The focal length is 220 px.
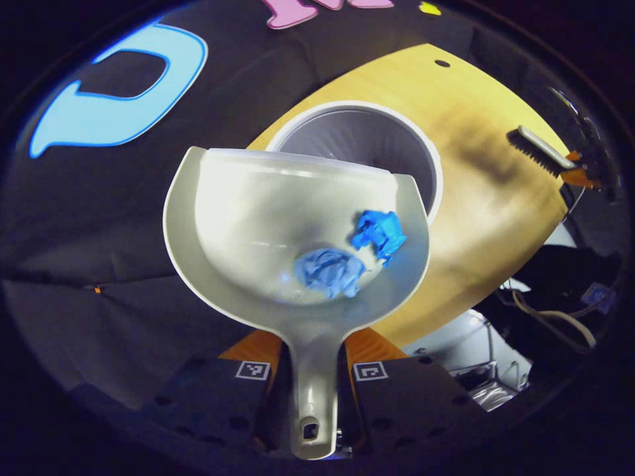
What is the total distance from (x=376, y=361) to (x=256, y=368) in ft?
0.165

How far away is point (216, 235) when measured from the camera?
14.3 cm

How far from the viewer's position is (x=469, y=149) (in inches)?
12.22

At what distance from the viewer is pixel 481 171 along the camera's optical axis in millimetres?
311

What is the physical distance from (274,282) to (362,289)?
6.6 centimetres

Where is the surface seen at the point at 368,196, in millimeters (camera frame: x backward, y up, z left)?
(-168, 39, -42)

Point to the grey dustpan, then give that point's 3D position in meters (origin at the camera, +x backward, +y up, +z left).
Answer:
[259,218], at (-0.152, 0.017, 0.043)

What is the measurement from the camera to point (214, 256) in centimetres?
13.9

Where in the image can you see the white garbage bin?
(375, 142)

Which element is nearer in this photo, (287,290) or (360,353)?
(360,353)

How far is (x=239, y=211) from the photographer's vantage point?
14.9 cm

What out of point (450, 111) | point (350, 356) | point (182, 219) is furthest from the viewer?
point (450, 111)

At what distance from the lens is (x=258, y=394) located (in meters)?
0.052

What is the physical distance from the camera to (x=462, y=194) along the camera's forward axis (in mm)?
333

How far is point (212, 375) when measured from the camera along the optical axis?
0.190 ft

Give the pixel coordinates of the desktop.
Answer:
(484, 198)

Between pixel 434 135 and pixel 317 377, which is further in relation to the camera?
pixel 434 135

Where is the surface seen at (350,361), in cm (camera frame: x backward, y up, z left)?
(-8.2, -6.5, -1.6)

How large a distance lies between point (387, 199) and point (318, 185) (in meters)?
0.061

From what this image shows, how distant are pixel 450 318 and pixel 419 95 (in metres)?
0.557
